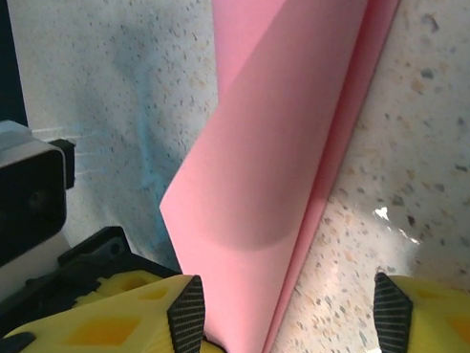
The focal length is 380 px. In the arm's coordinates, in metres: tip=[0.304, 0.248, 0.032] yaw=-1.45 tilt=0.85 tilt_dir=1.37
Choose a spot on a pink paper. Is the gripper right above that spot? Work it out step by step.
Pink paper: at (300, 29)
Spot straight below the gripper: (352, 259)
Gap right in the picture ≈ 0.001 m
Gap up in the picture ≈ 0.063 m
Picture right, in the arm's axes = (cos(yaw), sin(yaw)) = (cos(-1.45), sin(-1.45)) = (0.121, -0.993)
Picture up, in the arm's axes = (-sin(yaw), cos(yaw)) = (0.993, 0.121)
Move = gap right * picture right + gap up * picture up = 0.001 * (0.121, -0.993) + 0.063 * (0.993, 0.121) = (0.063, 0.007) m
Target = tip + move = (0.304, 0.248) + (0.063, 0.007) = (0.367, 0.255) m
Length of the move = sqrt(0.063^2 + 0.007^2) = 0.063 m
Lined up (within 0.02 m)? 0.063 >= 0.02, so no
